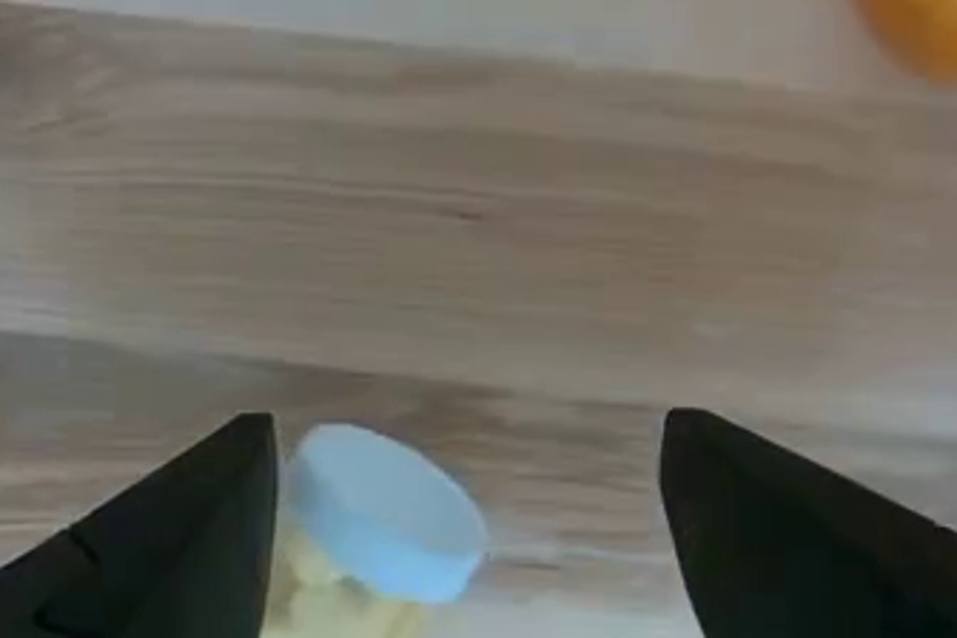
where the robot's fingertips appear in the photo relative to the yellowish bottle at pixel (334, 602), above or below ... above
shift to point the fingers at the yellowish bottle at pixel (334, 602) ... 17 mm left / 30 mm down
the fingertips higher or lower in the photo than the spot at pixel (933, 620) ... higher
